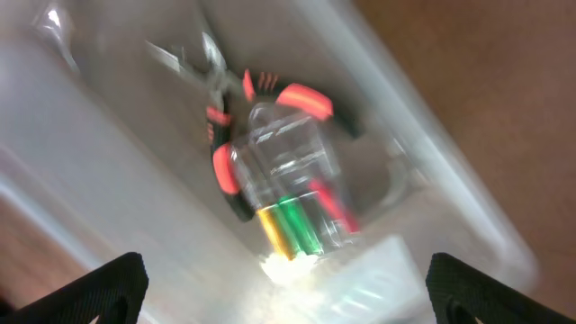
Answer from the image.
depth from camera for pixel x=358, y=133
(in millimetres)
=> 222
How far is pixel x=540, y=23 from pixel x=103, y=30 in millimetres?
=> 307
I want to know how far pixel x=389, y=245 is from the camera. (in millimetres)
=> 250
distance from camera to pixel x=527, y=125 in millimetres?
=> 208
